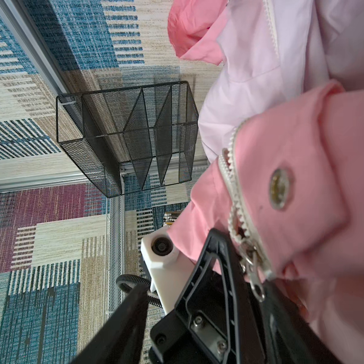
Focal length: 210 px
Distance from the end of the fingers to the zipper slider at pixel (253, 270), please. around 1.4 inches
